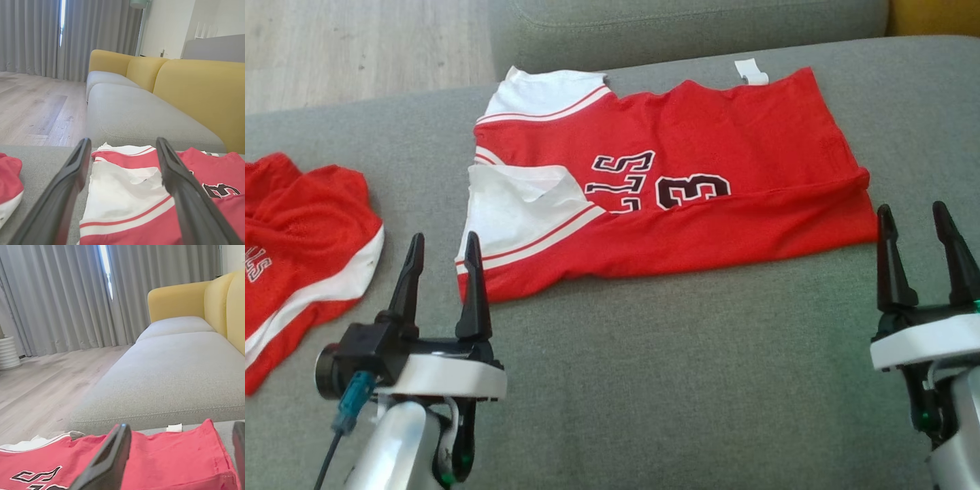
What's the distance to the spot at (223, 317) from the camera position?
roughly 1.51 m
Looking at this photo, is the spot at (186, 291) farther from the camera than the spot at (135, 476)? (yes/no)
yes
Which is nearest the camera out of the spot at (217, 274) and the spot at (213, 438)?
the spot at (213, 438)
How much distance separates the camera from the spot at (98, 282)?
roughly 3.67 m
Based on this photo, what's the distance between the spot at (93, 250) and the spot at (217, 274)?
roughly 1.60 m
